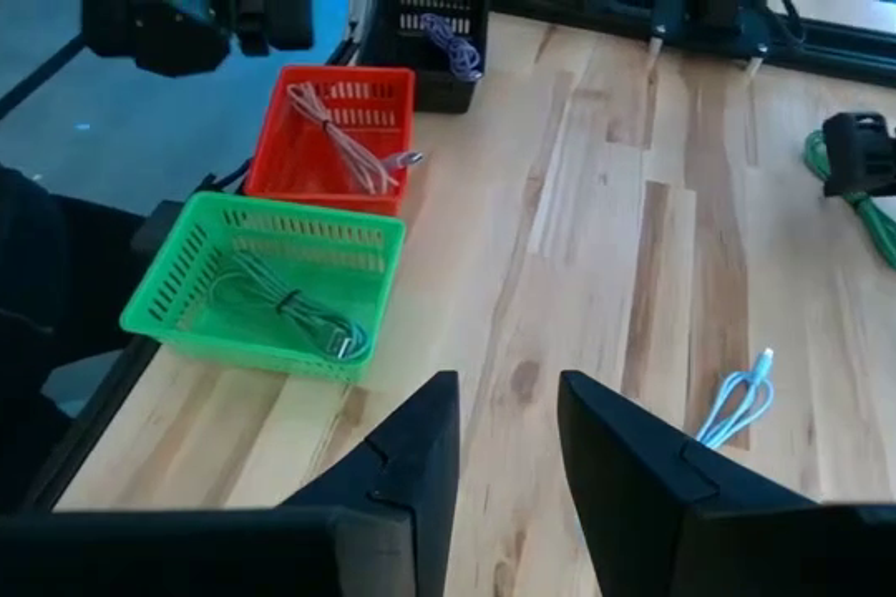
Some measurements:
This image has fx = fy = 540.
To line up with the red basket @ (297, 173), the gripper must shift left.
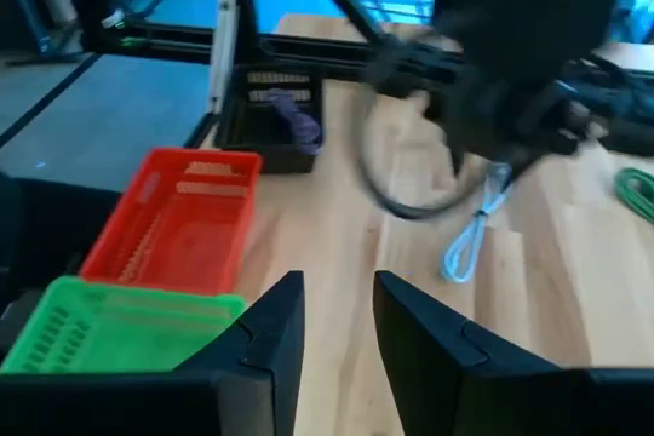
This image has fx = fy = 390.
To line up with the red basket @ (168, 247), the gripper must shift left.
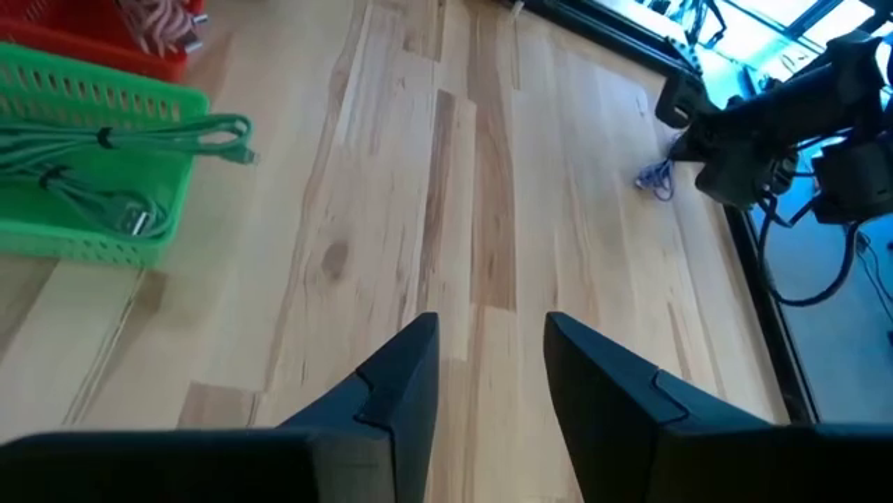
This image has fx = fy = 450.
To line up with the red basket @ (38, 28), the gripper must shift left.
